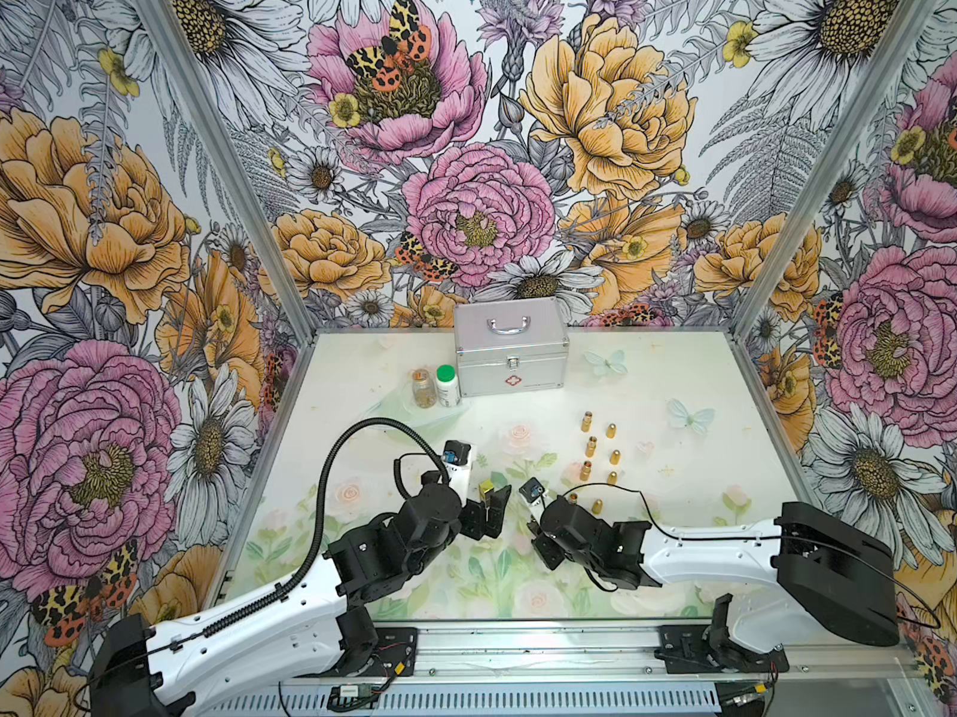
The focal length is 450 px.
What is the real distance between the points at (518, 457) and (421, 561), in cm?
43.5
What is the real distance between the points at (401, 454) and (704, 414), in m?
0.754
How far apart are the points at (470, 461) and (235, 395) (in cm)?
59.5
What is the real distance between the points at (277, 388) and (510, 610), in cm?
76.4
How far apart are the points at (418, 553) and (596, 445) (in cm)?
50.6
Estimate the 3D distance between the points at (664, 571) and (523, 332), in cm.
58.9
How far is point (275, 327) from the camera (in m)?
1.126
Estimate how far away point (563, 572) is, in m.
0.842
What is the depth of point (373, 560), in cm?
54.6
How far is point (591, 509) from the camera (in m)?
0.918
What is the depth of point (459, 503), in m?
0.576
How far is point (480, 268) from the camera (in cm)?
112.4
